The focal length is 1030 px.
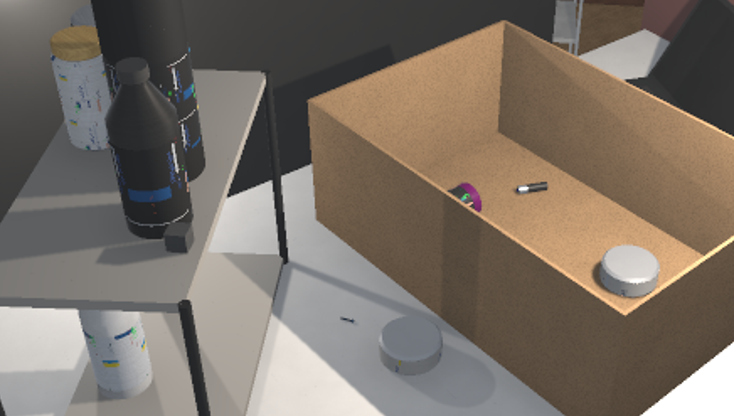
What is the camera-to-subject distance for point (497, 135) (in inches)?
71.35

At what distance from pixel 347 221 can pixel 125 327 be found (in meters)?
0.406

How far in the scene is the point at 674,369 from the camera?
50.91 inches

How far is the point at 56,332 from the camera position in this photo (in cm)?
145.3

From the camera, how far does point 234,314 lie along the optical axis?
1.451m

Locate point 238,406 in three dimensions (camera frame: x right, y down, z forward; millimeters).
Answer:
(-161, 250, 1315)

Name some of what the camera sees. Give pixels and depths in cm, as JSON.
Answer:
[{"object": "bottle", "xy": [147, 154], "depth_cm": 102.6}, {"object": "can", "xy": [409, 346], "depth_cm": 135.8}, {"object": "jar", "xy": [81, 86], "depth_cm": 116.4}]

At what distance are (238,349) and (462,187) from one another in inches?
17.18

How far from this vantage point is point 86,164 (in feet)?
3.944

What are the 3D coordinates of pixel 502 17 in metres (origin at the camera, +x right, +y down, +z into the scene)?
(0.304, -0.426, 2.282)

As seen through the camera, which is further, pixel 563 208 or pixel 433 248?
pixel 563 208

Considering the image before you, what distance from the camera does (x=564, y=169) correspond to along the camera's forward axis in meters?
1.715

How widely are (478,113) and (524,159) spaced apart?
0.364 ft

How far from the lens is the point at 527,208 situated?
64.63 inches

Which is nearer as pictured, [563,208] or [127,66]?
[127,66]

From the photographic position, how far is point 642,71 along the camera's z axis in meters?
1.989

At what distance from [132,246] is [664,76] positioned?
3.894 ft
